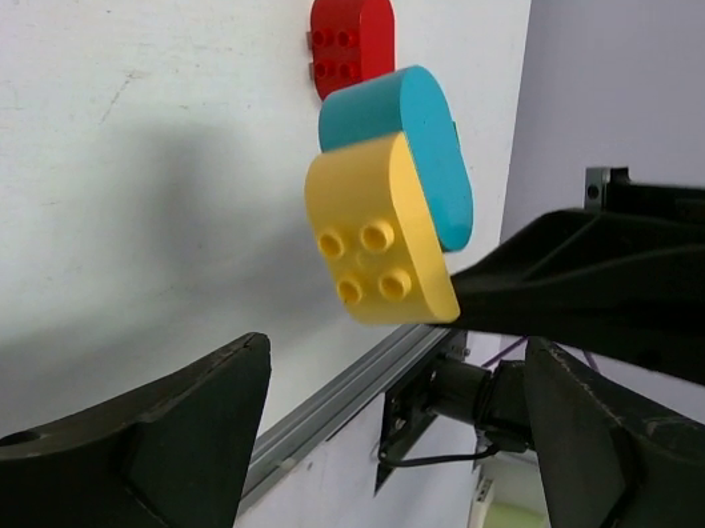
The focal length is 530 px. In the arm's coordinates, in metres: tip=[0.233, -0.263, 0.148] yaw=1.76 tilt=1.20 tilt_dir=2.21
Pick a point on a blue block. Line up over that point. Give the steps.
Blue block: pixel (417, 136)
Spot straight below the gripper: (81, 267)
Gap right in the image ≈ 0.038 m
Gap up in the image ≈ 0.051 m
Image right, in the arm's axes = (cos(yaw), sin(yaw)) = (cos(1.76), sin(1.76)) = (-0.188, 0.982)
Image up, in the arm's axes = (-sin(yaw), cos(yaw)) = (-0.982, -0.188)
Move = gap right × image right + gap up × image up = 0.038 × (-0.188, 0.982) + 0.051 × (-0.982, -0.188) = (-0.057, 0.028) m
Goal = tip + move = (0.233, -0.263) + (-0.057, 0.028) = (0.176, -0.235) m
Distance to move = √((-0.057)² + 0.028²) = 0.064 m
Lined up already (within 0.02 m)? 0.064 ≥ 0.02, so no
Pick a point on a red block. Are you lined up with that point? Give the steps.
Red block: pixel (353, 42)
Spot straight below the gripper: (81, 267)
Gap right in the image ≈ 0.150 m
Gap up in the image ≈ 0.073 m
Image right, in the arm's axes = (cos(yaw), sin(yaw)) = (cos(1.76), sin(1.76)) = (-0.188, 0.982)
Image up, in the arm's axes = (-sin(yaw), cos(yaw)) = (-0.982, -0.188)
Move = gap right × image right + gap up × image up = 0.150 × (-0.188, 0.982) + 0.073 × (-0.982, -0.188) = (-0.100, 0.134) m
Goal = tip + move = (0.233, -0.263) + (-0.100, 0.134) = (0.133, -0.129) m
Distance to move = √((-0.100)² + 0.134²) = 0.167 m
Lined up (within 0.02 m)? 0.167 ≥ 0.02, so no
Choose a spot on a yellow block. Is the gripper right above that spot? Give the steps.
Yellow block: pixel (377, 247)
Spot straight below the gripper: (81, 267)
Gap right in the image ≈ 0.011 m
Gap up in the image ≈ 0.023 m
Image right, in the arm's axes = (cos(yaw), sin(yaw)) = (cos(1.76), sin(1.76)) = (-0.188, 0.982)
Image up, in the arm's axes = (-sin(yaw), cos(yaw)) = (-0.982, -0.188)
Move = gap right × image right + gap up × image up = 0.011 × (-0.188, 0.982) + 0.023 × (-0.982, -0.188) = (-0.025, 0.006) m
Goal = tip + move = (0.233, -0.263) + (-0.025, 0.006) = (0.208, -0.257) m
Distance to move = √((-0.025)² + 0.006²) = 0.026 m
Lined up (within 0.02 m)? 0.026 ≥ 0.02, so no
